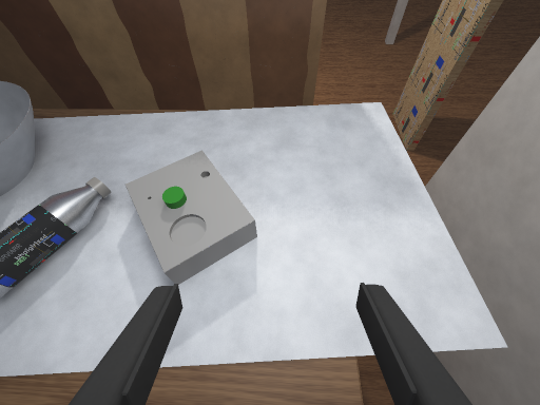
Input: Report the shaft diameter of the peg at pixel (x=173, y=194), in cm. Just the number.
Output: 2.6
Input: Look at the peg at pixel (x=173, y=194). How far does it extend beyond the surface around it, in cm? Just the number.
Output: 1.2
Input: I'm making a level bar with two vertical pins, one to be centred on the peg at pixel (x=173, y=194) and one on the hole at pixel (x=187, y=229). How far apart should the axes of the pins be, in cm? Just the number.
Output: 4.9
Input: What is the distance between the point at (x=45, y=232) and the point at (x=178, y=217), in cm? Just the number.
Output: 15.6
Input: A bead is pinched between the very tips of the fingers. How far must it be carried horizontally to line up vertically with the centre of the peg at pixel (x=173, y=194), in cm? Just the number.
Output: 20.3
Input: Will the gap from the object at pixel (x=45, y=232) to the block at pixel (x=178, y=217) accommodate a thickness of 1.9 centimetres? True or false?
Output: True
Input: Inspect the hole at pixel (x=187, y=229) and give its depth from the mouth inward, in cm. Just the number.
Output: 0.5
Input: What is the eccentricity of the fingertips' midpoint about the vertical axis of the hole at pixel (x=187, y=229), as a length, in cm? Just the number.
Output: 15.5
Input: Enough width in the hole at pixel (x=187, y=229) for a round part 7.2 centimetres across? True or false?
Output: False
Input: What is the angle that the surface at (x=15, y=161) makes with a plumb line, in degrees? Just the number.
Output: 33
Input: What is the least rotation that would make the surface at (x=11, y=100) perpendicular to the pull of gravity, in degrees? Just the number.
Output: 59
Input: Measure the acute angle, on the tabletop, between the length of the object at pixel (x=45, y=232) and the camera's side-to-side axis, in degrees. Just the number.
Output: 58
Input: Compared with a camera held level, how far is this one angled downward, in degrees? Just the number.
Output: 55
